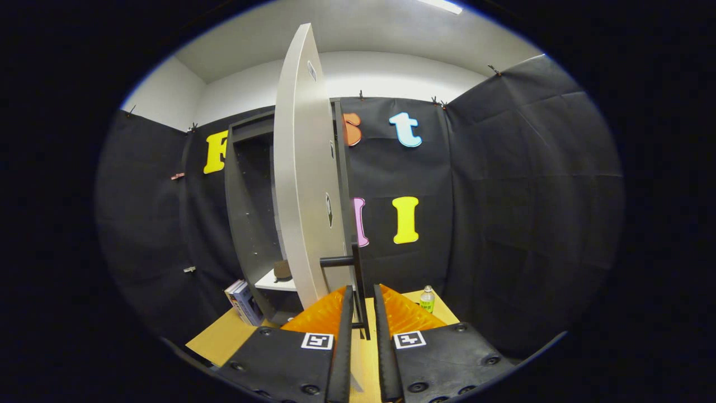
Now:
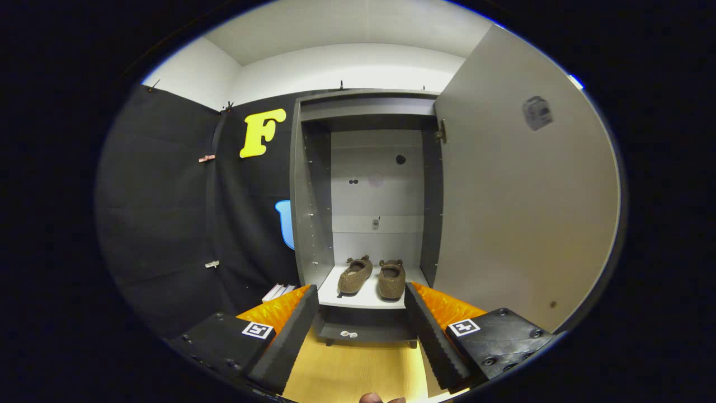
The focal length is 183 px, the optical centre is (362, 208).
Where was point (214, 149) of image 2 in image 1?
[183, 168]
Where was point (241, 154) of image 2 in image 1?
[205, 171]
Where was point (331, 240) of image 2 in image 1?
[276, 237]
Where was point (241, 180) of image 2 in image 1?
[206, 193]
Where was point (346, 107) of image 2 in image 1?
[264, 126]
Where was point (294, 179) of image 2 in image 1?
[228, 189]
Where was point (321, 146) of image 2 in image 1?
[256, 159]
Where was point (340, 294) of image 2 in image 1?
[277, 280]
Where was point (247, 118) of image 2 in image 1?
[208, 138]
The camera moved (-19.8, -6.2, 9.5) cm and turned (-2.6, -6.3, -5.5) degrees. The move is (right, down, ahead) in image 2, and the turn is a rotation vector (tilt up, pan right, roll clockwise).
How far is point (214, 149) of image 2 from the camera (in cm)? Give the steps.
Same point in image 1: (183, 168)
Lens distortion: too large to triangulate
Estimated depth ≈ 78.1 cm
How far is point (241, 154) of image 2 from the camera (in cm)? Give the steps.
Same point in image 1: (205, 171)
Lens distortion: too large to triangulate
Estimated depth ≈ 80.6 cm
